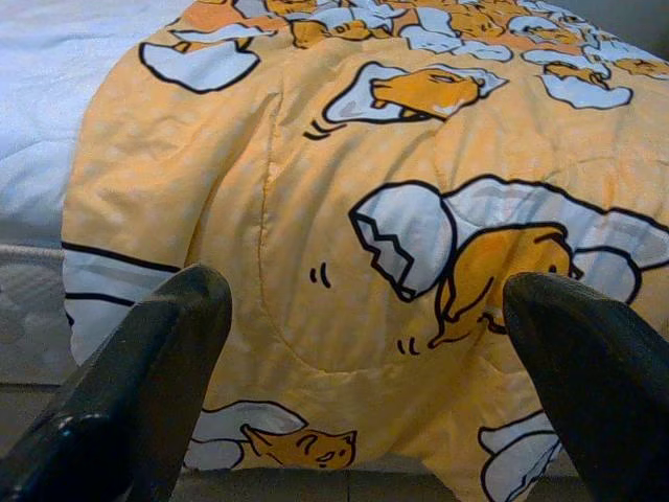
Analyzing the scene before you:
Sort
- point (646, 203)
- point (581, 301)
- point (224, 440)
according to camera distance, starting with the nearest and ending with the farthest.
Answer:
point (581, 301), point (646, 203), point (224, 440)

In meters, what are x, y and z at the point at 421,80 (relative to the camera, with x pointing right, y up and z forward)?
(0.092, 0.173, 0.437)

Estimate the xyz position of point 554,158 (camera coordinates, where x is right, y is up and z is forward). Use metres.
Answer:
(0.185, 0.074, 0.350)

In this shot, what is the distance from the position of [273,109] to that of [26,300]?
274mm

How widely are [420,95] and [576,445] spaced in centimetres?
37.9

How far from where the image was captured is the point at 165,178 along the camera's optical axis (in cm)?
34.0

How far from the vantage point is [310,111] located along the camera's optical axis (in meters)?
0.366

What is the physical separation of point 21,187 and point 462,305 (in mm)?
371

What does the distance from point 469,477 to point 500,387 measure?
144 millimetres

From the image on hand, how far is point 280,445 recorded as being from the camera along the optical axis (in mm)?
486

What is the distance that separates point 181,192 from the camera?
336 mm

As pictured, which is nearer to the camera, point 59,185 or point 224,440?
point 59,185

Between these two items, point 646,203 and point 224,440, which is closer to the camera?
point 646,203

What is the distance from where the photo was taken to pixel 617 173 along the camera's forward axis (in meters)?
0.339

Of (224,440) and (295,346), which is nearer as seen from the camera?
(295,346)

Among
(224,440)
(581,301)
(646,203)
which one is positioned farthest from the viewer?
(224,440)

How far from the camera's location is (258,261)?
345mm

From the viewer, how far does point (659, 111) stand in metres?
0.478

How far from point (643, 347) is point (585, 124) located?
381 mm

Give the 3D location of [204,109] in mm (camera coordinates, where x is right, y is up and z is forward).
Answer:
(-114, 122, 374)

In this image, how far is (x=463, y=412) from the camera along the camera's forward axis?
429 millimetres

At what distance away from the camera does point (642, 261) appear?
34.2cm

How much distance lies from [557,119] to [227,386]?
391 mm
